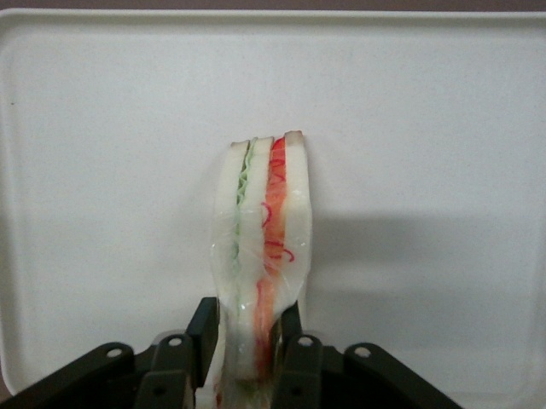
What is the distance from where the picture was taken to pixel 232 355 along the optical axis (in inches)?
5.45

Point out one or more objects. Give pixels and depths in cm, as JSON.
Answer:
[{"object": "sandwich", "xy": [263, 256], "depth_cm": 14.9}, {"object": "tray", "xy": [444, 112], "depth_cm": 20.6}]

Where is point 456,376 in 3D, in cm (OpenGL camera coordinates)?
(12.7, -11.7, -23.0)

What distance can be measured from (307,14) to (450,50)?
0.296 feet

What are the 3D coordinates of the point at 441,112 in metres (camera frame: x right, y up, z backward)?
(0.104, 0.061, -0.206)

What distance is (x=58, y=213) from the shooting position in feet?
0.724

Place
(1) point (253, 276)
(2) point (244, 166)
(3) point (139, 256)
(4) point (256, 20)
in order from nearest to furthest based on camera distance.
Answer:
(1) point (253, 276)
(2) point (244, 166)
(4) point (256, 20)
(3) point (139, 256)

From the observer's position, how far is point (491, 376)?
230mm

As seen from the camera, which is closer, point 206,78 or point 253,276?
point 253,276

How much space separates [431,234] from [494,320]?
0.250 ft

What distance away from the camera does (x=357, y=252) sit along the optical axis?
0.219 m

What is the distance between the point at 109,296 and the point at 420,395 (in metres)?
0.208

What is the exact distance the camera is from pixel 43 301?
0.229 m

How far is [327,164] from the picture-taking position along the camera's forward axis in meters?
0.212

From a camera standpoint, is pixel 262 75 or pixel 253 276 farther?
pixel 262 75

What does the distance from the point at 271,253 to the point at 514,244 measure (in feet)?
0.568

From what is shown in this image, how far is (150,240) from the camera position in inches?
8.75

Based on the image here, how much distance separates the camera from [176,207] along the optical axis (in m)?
0.219
